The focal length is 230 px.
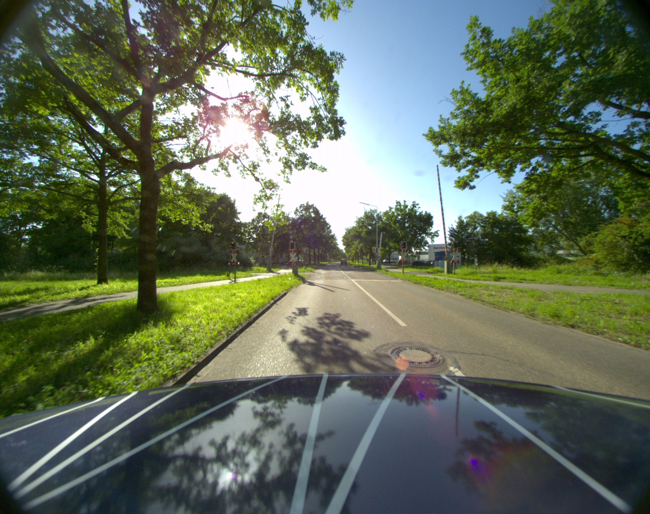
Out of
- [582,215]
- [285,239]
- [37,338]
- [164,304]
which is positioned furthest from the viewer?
[285,239]

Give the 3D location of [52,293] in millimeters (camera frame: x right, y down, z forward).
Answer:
(-11785, 1462, 9834)

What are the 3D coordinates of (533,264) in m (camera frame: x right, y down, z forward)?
(29.82, 0.68, 32.89)

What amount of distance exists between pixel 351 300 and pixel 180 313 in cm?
544

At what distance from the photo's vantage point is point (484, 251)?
34.0 meters

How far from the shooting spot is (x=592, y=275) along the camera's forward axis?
610 inches

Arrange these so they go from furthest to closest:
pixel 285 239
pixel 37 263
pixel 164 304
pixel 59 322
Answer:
pixel 285 239 → pixel 37 263 → pixel 164 304 → pixel 59 322

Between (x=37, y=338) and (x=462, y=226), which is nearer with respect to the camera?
(x=37, y=338)

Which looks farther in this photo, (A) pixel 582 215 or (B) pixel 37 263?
(A) pixel 582 215

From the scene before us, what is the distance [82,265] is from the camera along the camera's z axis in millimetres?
29918

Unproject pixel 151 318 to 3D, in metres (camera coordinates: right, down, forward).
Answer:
(-4.08, 1.37, 5.34)

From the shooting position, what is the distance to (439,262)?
31744 mm

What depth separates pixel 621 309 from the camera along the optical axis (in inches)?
253

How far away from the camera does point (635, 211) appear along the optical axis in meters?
12.9

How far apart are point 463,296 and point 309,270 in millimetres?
19389

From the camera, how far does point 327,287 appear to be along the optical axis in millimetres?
12474

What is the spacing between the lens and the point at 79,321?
5476 mm

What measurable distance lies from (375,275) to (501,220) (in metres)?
27.6

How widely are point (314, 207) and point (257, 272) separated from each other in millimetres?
28655

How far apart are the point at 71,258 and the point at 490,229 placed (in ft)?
196

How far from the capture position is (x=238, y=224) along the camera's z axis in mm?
39603

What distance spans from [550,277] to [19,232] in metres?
64.8

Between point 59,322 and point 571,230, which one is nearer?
point 59,322
